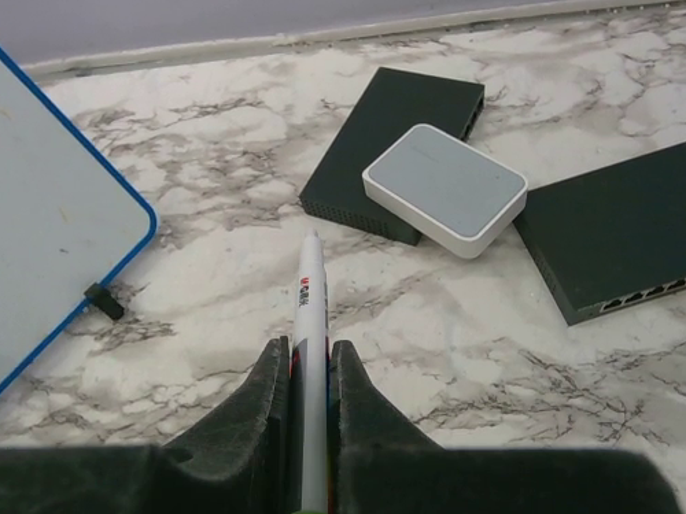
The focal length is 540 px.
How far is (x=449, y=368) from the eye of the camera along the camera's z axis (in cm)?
35.9

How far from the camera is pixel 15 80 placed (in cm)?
37.5

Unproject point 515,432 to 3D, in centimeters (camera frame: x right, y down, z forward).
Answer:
(10.7, 10.9, 32.9)

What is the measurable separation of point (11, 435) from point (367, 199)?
0.322 metres

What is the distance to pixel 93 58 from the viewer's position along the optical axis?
0.646 m

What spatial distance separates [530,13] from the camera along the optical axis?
0.549 meters

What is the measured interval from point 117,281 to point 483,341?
11.91 inches

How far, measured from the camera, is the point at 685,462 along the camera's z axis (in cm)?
30.3

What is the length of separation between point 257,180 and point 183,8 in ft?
0.821

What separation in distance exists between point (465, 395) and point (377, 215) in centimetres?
14.7

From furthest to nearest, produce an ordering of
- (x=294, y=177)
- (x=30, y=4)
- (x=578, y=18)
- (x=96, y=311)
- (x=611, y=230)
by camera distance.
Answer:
(x=30, y=4) → (x=578, y=18) → (x=294, y=177) → (x=96, y=311) → (x=611, y=230)

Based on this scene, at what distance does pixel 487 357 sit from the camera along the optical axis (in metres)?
0.359

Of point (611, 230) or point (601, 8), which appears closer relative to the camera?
point (611, 230)

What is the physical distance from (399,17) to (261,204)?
0.893ft

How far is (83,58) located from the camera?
65.1 cm

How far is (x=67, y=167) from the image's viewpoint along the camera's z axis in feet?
1.321

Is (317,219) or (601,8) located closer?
(317,219)

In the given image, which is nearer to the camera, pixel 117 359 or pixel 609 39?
pixel 117 359

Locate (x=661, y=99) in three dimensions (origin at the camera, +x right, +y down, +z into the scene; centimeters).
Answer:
(26.7, -13.2, 45.3)

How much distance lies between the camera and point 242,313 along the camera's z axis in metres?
0.413

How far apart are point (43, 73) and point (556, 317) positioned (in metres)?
0.647

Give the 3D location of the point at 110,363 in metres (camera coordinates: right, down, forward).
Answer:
(-0.180, 0.083, 0.410)

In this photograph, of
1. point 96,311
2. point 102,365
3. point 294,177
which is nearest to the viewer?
point 102,365
